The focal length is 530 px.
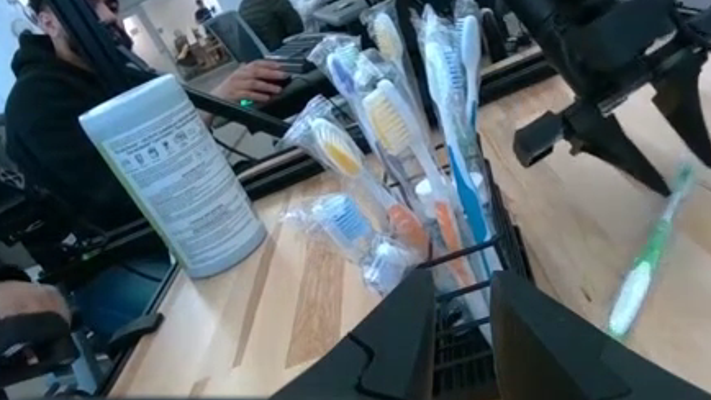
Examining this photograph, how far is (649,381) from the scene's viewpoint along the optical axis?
58 mm

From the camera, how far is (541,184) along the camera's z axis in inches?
18.94

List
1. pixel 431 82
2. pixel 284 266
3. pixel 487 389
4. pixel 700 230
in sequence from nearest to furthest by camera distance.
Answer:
pixel 431 82, pixel 487 389, pixel 700 230, pixel 284 266

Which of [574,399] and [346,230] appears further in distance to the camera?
[346,230]

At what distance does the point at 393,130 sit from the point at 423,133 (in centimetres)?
1.6

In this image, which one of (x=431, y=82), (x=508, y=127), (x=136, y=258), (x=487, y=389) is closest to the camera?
(x=431, y=82)

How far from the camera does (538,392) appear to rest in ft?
0.241

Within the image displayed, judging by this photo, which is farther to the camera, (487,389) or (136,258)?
(136,258)

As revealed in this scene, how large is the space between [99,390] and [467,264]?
0.413 m

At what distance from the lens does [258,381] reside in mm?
419

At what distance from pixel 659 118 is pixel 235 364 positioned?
45.0cm

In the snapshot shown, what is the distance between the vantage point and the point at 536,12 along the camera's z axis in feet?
1.238

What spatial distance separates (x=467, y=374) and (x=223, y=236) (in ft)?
1.254

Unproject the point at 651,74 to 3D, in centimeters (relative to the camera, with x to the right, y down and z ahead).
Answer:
(21.2, -9.0, 35.9)

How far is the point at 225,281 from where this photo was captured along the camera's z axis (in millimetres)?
601

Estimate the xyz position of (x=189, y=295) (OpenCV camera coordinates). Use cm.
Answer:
(-18.1, 10.6, 61.0)

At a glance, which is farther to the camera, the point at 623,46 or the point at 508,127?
the point at 508,127

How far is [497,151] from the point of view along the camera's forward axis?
1.933 ft

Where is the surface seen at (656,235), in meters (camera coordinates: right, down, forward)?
(0.209, 0.024, 0.348)

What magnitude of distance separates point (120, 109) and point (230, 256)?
0.192 m

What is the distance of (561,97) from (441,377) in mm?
453

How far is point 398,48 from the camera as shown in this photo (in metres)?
0.350

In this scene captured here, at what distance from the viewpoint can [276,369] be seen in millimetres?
421
